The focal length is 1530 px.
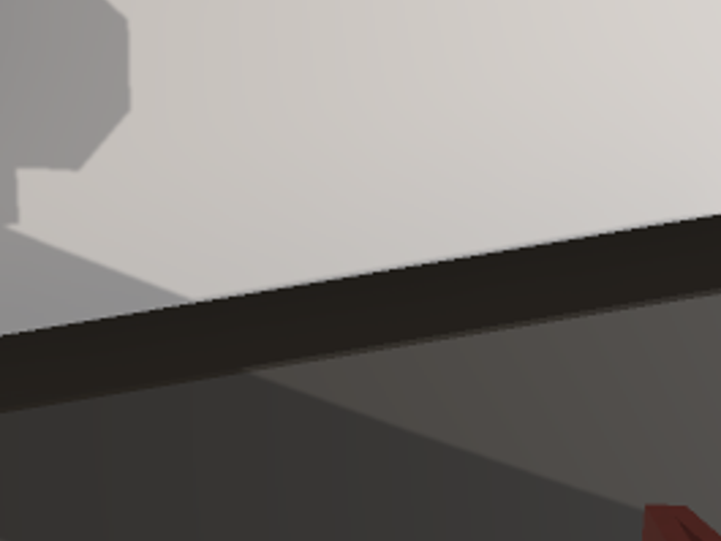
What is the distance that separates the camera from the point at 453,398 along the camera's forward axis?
298 millimetres

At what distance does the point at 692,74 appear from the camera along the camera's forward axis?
325mm

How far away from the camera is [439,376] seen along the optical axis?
0.30m

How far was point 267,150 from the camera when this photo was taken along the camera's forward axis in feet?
1.08
